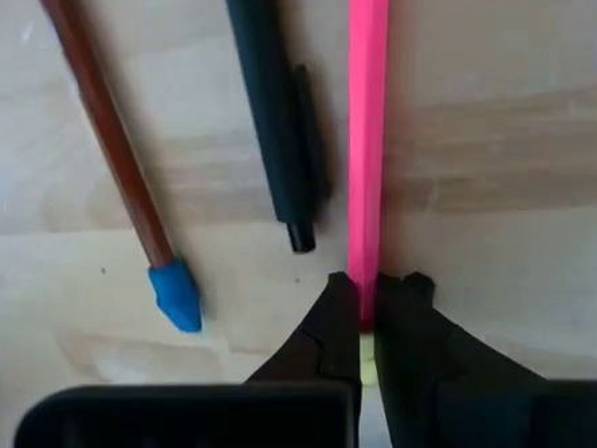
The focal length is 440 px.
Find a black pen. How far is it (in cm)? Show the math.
Pixel: (271, 99)
Edges: (251, 111), (312, 97)
Size in pixels = sqrt((312 - 251)**2 + (111 - 97)**2) = 63 px
True size ~ 1.2 cm
Depth = focal length * true size / size in pixels = 440 * 1.2 / 63 = 8.4 cm
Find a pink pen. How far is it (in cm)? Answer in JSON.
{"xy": [366, 114], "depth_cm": 7.9}
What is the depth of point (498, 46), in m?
0.072
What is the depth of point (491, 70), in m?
0.074
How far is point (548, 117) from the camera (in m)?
0.074
